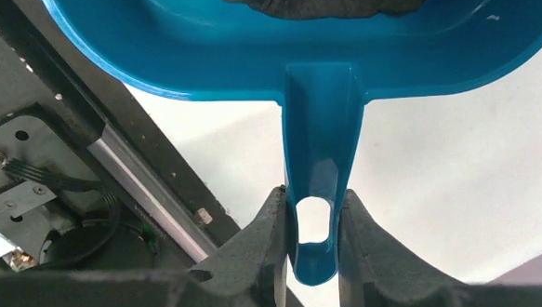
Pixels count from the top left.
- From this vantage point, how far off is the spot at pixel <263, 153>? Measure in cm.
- 27 cm.
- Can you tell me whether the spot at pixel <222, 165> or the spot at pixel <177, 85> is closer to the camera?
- The spot at pixel <177, 85>.
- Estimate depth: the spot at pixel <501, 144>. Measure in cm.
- 30 cm.
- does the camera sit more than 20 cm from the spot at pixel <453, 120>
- Yes.
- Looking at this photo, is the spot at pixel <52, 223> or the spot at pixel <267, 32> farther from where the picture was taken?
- The spot at pixel <52, 223>.
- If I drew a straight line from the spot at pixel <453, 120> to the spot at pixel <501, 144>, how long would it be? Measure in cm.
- 6 cm.
